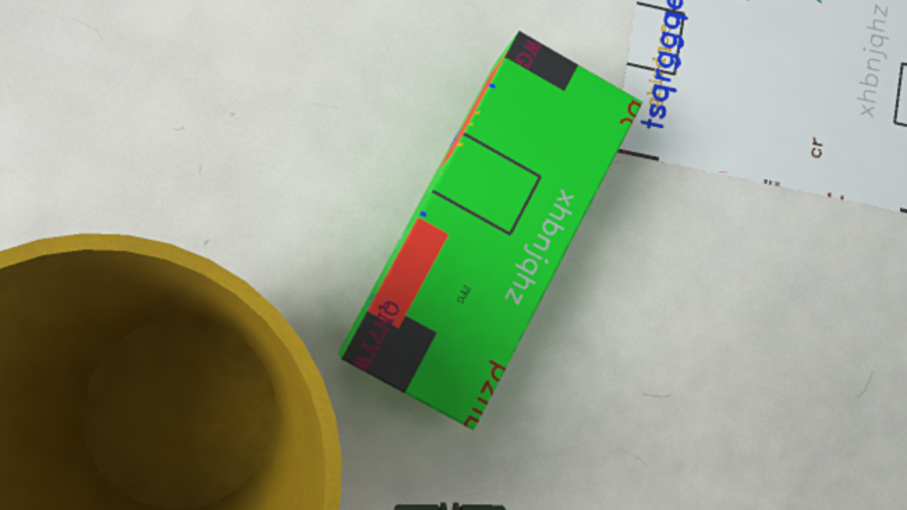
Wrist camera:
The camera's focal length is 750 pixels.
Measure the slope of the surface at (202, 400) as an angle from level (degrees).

0

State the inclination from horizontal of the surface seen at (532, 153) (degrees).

0

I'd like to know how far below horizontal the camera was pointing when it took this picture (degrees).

78

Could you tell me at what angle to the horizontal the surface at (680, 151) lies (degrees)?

0

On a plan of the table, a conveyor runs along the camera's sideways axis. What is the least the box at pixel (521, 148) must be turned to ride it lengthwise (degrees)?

62

